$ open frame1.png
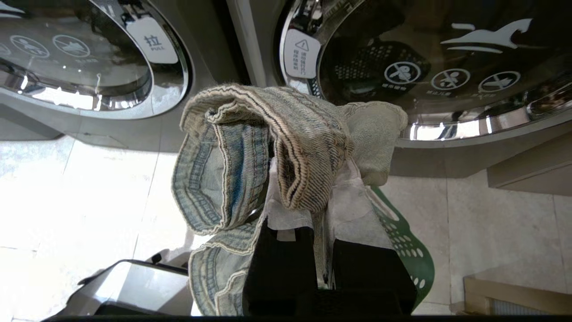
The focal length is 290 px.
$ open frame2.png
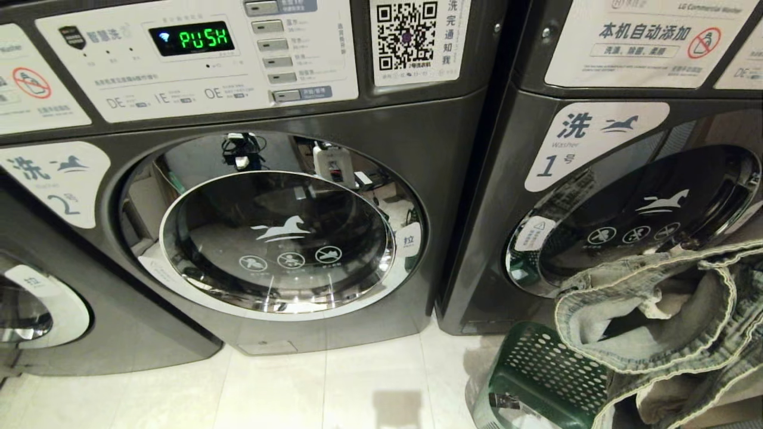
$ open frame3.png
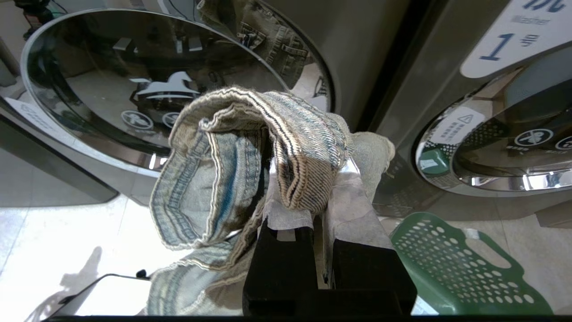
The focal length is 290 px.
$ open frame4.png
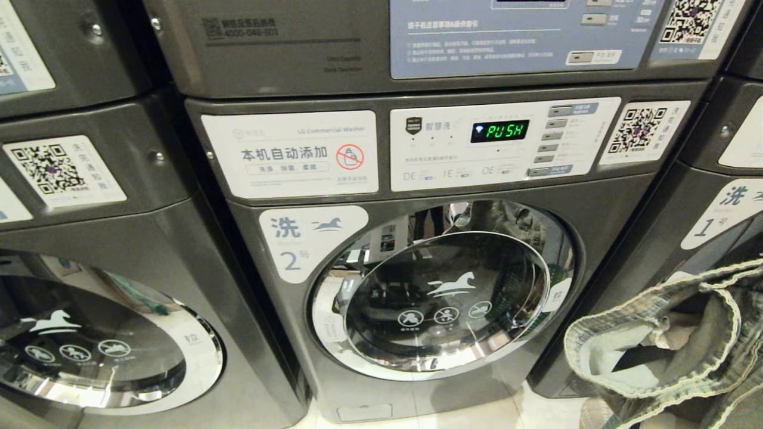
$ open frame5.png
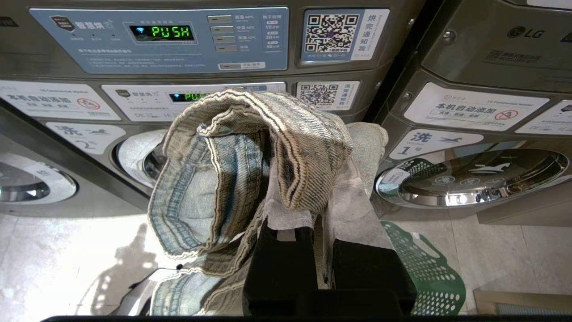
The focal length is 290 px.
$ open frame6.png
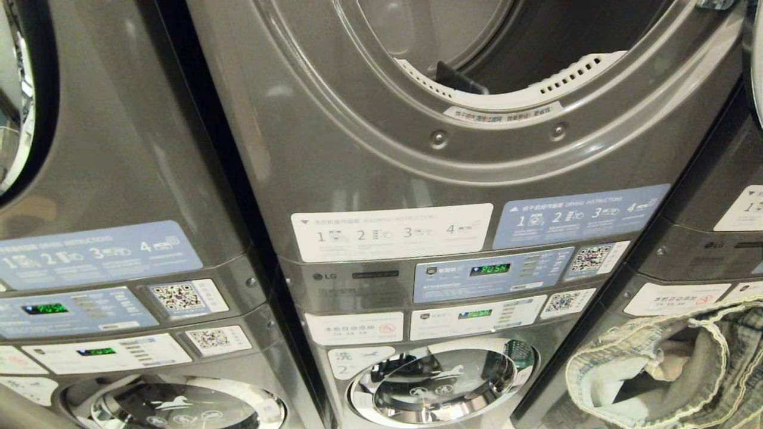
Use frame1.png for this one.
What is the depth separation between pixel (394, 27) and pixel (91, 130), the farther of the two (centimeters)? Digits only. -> 50.8
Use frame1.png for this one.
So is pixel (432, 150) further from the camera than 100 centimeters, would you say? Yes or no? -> no
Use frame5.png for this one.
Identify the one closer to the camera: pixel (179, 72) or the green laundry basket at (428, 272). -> pixel (179, 72)
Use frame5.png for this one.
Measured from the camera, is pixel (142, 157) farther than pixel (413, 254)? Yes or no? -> no
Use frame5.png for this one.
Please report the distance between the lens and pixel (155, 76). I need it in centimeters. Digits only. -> 41.6
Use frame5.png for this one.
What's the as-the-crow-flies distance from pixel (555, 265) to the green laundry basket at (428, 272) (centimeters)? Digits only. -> 70.7
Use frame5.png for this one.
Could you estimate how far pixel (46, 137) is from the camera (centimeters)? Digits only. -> 68.0
